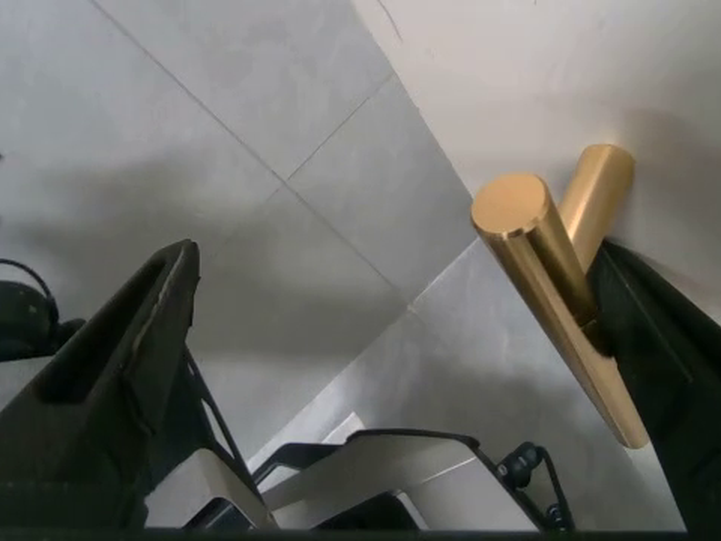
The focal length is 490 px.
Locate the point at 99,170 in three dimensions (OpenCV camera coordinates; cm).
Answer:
(-28.8, -11.1, 54.2)

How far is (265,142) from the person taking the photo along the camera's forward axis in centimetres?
59.9

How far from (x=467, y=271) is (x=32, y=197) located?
683 mm

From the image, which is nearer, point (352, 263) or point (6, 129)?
point (6, 129)

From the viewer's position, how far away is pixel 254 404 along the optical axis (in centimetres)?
91.4

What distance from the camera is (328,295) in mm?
815

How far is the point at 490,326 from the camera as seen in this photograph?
33.36 inches

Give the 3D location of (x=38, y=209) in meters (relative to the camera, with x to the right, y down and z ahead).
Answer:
(-0.359, -0.068, 0.544)

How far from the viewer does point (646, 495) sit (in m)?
0.625

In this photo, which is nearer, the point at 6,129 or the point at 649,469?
the point at 6,129

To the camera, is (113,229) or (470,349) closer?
(113,229)

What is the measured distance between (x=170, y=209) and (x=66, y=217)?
0.113 meters

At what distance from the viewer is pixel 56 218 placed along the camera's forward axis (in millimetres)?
558

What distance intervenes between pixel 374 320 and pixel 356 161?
1.098 feet

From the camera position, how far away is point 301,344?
0.862 m

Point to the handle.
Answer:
(559,293)

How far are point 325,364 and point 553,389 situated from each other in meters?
0.398

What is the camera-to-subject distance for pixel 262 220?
669 mm
